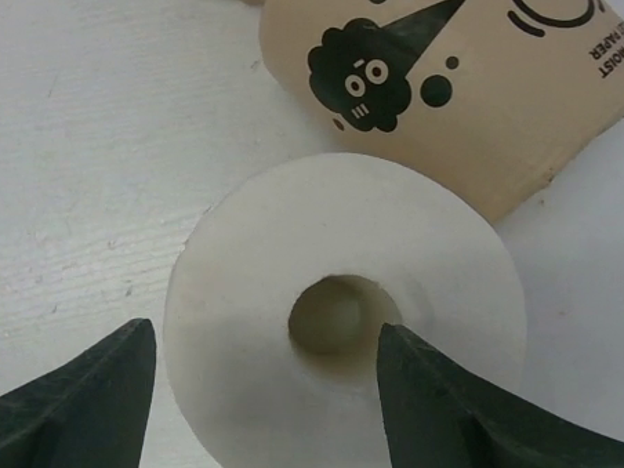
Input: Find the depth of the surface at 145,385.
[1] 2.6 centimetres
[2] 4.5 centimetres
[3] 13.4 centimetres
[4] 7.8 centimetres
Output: [3]
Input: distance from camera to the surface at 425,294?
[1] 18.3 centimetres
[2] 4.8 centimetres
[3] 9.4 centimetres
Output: [1]
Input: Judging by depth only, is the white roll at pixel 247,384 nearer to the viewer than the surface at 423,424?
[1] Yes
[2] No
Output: [2]
